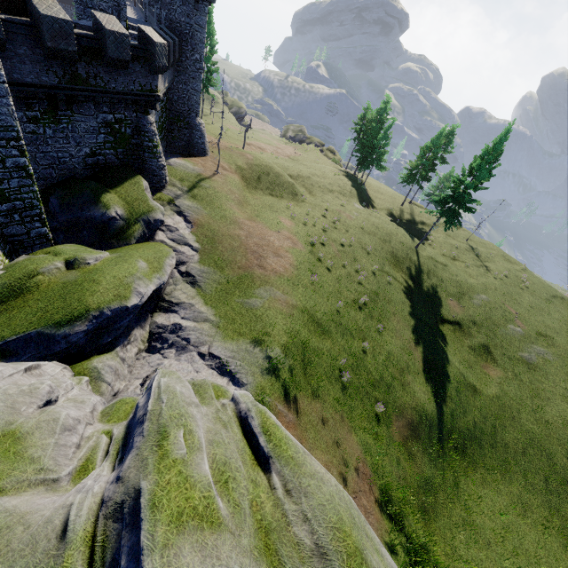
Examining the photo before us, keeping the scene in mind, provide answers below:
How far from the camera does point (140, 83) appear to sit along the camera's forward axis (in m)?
19.1

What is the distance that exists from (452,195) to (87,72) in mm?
34535

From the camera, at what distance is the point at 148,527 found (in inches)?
126

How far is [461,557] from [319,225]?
2729cm

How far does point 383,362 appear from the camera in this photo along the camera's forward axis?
21828mm

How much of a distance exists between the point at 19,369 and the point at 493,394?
32215mm

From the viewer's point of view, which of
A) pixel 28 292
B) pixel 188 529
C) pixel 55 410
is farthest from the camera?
pixel 28 292

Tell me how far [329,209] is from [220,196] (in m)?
15.0

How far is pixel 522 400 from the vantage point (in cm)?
2527

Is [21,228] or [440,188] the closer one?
[21,228]

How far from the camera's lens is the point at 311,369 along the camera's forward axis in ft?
54.5

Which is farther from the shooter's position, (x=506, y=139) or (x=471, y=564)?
(x=506, y=139)

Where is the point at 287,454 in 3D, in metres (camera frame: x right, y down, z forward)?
(0.06, 3.03, 5.04)

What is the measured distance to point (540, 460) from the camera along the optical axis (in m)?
22.1

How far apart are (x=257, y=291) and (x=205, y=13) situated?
2549 centimetres

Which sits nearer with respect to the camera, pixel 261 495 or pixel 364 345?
pixel 261 495

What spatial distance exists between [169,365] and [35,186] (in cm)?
1092

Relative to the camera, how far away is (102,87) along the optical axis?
1759 centimetres

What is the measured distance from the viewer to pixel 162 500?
3.55 m

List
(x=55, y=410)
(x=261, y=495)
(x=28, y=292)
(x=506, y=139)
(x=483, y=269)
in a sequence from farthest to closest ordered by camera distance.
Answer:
(x=483, y=269) > (x=506, y=139) > (x=28, y=292) > (x=55, y=410) > (x=261, y=495)

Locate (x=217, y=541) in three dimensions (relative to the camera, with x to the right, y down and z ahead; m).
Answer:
(-0.78, 3.04, 3.35)

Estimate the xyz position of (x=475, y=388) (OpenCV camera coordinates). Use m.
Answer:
(16.91, 9.22, 25.11)

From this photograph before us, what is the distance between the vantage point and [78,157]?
19203mm
